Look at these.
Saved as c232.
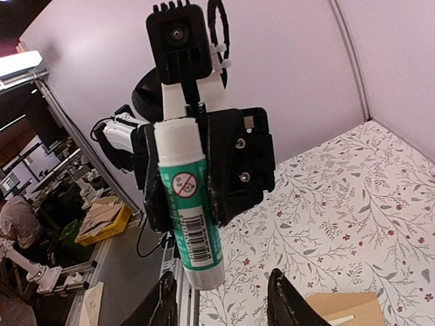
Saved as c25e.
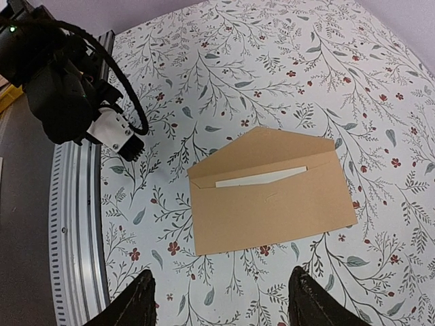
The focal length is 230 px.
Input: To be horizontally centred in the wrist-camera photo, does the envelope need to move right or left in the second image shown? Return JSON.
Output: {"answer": "left"}
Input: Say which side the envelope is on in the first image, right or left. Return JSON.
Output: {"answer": "left"}
